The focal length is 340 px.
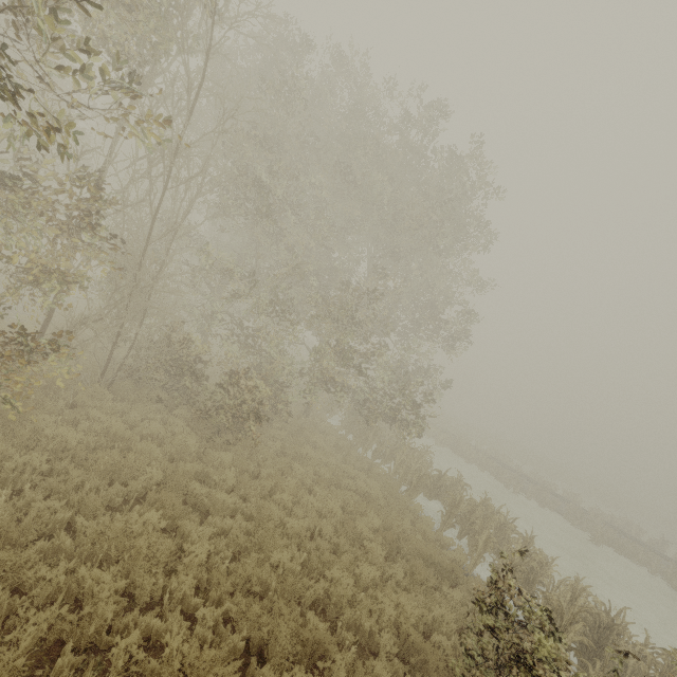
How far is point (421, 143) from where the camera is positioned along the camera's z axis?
14078mm

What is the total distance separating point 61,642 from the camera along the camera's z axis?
424 centimetres

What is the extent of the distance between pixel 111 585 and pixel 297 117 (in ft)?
49.7

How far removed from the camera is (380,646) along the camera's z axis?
6.25 metres

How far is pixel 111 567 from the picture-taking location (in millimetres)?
4891

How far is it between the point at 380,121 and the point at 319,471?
14152mm

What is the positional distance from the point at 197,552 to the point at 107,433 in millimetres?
4784

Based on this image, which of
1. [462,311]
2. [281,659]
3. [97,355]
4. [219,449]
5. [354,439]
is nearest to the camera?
[281,659]

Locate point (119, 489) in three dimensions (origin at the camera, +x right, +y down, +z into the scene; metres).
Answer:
(-4.42, 3.04, 6.82)

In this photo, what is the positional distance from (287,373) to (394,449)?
724cm

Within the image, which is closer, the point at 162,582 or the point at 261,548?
the point at 162,582

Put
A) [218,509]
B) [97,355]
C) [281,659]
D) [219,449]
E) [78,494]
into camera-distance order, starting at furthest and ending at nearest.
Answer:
1. [97,355]
2. [219,449]
3. [218,509]
4. [78,494]
5. [281,659]

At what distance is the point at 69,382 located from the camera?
9.44 m

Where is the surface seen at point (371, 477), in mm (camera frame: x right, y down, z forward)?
(1351, 5641, 13727)

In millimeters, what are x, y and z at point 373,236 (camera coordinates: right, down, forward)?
(1791, -5160, 17109)

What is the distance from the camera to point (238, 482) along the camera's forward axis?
29.3 ft

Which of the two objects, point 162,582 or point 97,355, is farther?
point 97,355

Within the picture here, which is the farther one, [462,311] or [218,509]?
[462,311]

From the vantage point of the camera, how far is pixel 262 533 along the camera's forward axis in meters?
7.57

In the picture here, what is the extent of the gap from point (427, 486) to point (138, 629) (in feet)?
43.7

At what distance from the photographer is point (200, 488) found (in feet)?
25.3

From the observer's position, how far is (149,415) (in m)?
10.3
